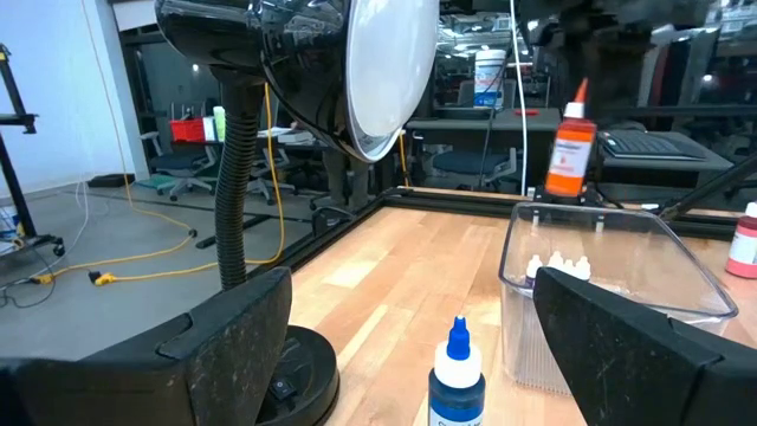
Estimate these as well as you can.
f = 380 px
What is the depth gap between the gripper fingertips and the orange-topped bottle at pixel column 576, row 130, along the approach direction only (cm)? About 31.6 cm along the axis.
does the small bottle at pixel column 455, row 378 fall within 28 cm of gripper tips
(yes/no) yes
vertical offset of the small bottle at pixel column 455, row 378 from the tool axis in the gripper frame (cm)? The gripper should go 10.3 cm down.
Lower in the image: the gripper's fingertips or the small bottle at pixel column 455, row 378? The small bottle at pixel column 455, row 378 is lower in the image.
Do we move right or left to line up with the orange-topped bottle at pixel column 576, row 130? Pretty sure it's right.
